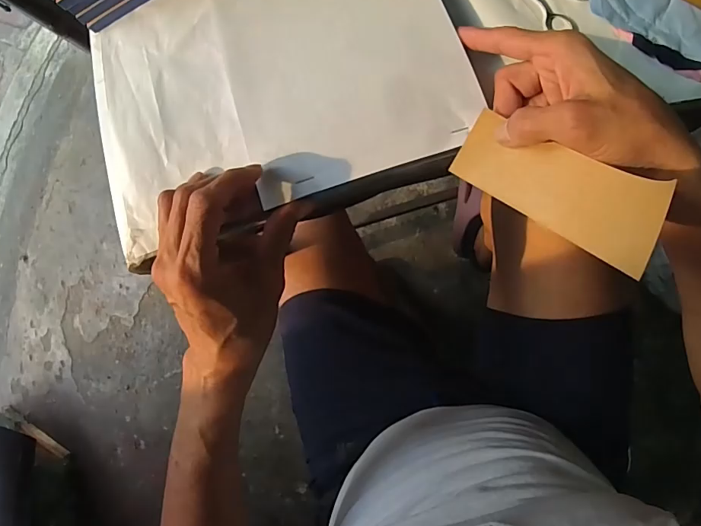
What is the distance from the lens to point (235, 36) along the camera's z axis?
301mm

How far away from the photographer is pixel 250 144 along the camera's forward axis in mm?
300

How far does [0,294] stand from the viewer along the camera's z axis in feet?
4.161

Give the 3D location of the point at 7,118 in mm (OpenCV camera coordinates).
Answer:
(-1590, -693, 1653)

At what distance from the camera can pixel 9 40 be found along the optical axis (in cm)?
172.2

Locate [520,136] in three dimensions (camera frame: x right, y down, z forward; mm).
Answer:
(95, -72, 245)

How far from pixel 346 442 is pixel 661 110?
440mm

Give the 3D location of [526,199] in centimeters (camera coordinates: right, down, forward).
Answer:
(10.2, -3.8, 25.5)

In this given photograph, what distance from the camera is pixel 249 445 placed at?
1103 millimetres

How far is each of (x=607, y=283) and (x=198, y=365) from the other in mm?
339

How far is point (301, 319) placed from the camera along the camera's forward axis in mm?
606

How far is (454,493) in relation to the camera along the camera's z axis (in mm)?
327

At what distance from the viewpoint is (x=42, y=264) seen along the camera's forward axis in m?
1.165

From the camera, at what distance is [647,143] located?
0.676ft

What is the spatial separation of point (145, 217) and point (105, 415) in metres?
1.089

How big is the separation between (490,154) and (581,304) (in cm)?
18.4

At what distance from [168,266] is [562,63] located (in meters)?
0.257
